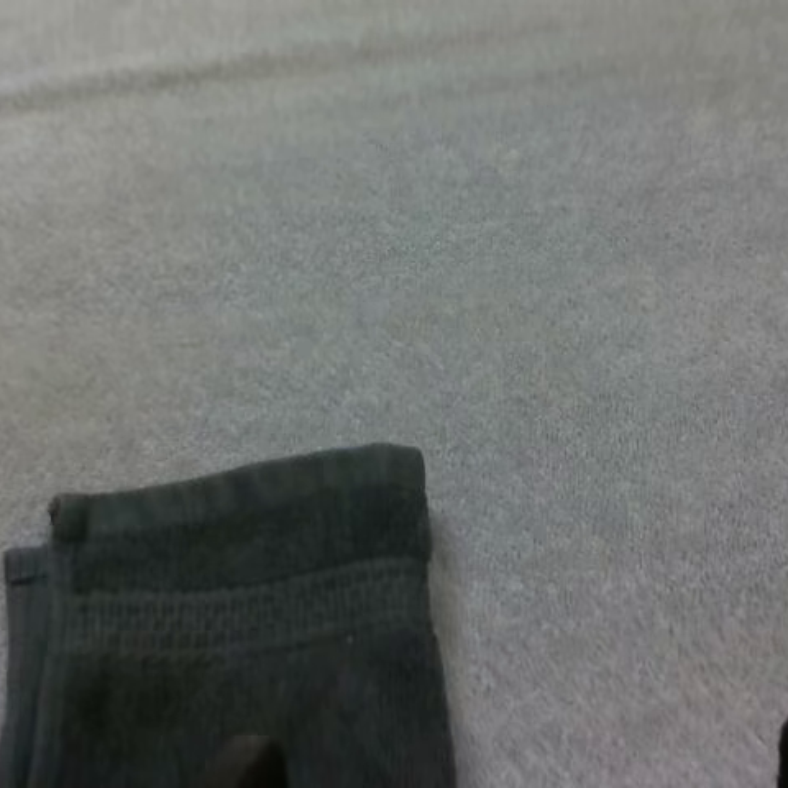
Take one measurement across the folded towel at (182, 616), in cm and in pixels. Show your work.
Real size: about 11.8 cm
Endpoints: (7, 616), (430, 616)
Size in pixels = 430 - 7 = 423 px
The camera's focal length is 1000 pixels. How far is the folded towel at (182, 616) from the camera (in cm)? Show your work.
Distance from the camera = focal length * real size / size in pixels = 1000 * 11.8 / 423 = 27.9 cm
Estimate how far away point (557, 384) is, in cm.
33.4
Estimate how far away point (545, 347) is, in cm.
33.9
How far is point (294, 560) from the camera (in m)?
0.292
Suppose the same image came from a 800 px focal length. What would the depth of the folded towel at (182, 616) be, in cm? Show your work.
Distance from the camera = focal length * real size / size in pixels = 800 * 11.8 / 423 = 22.3 cm
